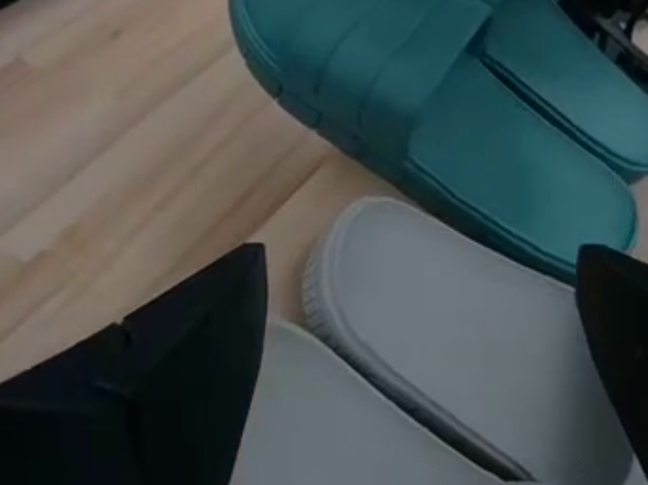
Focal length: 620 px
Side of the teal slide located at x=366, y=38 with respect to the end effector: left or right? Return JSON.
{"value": "left"}

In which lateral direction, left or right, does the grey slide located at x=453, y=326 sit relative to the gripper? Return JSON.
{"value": "right"}

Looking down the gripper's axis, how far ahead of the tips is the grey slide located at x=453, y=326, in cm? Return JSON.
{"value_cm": 13.4}

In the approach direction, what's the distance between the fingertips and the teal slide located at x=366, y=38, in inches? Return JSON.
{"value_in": 7.8}

